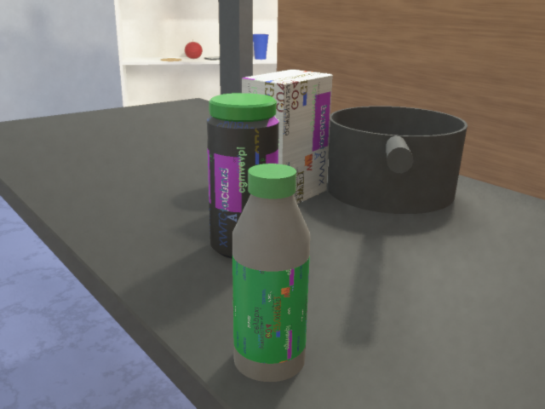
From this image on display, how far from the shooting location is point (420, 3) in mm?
1070

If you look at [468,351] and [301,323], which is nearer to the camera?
[301,323]

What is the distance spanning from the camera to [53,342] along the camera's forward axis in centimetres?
154.9

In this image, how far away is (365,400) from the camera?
14.06 inches

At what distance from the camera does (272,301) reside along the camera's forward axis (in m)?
0.350

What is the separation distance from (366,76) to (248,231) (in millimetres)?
950

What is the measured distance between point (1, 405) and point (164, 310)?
1.098 metres

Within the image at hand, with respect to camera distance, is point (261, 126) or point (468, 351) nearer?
point (468, 351)

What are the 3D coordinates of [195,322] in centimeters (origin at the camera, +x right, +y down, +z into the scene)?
(-6.1, 9.3, 43.8)

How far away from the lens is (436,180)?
0.647 metres

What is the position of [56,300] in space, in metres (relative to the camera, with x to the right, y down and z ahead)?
(-0.686, 0.304, 1.753)

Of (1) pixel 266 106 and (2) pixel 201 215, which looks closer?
(1) pixel 266 106

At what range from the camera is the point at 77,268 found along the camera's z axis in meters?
0.548

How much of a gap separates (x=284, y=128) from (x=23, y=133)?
0.584 metres

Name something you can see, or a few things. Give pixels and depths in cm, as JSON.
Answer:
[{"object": "jar", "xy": [232, 155], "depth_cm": 49.5}]

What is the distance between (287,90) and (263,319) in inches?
12.71

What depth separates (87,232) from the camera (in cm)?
59.4

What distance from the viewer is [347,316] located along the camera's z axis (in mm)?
449
